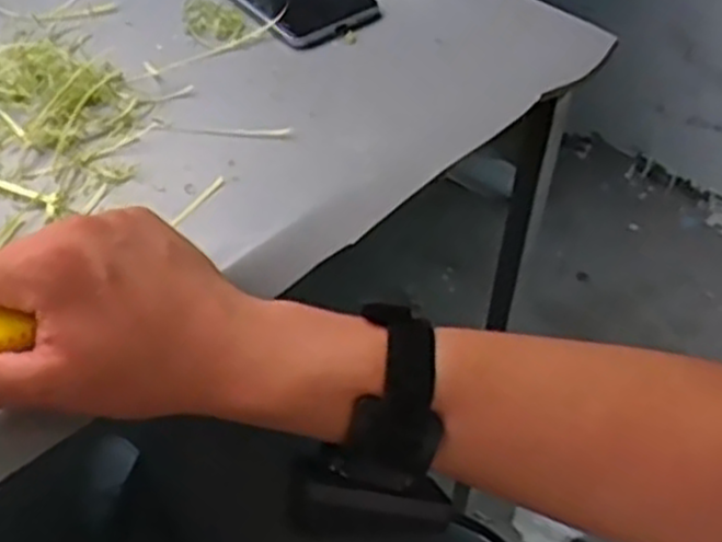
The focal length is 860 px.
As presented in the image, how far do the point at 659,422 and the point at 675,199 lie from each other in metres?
1.58

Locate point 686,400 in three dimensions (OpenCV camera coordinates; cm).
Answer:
(12.9, 5.1, 35.8)

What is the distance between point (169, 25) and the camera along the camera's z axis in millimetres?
583

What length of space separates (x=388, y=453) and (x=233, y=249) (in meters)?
0.15

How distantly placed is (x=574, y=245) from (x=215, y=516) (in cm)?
118.2

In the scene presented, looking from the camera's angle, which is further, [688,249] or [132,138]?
[688,249]

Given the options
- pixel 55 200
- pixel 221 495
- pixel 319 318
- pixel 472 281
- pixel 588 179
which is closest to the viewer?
pixel 319 318

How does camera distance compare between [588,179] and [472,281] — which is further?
[588,179]

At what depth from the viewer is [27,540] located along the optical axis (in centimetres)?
100.3

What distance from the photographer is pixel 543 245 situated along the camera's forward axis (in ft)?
5.61

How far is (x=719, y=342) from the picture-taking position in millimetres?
1572

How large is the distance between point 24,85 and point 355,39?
0.22m

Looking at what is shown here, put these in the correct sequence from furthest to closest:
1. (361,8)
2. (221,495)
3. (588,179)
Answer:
1. (588,179)
2. (221,495)
3. (361,8)

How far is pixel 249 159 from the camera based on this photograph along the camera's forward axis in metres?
0.48

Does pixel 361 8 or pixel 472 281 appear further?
pixel 472 281

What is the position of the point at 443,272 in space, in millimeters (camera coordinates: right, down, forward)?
(159, 1, 1705)

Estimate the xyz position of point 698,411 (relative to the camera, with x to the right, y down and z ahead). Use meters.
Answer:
(0.133, 0.055, 0.355)

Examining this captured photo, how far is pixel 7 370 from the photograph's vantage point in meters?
0.33

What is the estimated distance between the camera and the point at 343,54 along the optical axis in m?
0.56

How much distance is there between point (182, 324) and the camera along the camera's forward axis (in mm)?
346

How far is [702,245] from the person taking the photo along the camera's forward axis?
5.729ft

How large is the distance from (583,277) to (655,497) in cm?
132.8

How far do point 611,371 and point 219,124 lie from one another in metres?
0.27
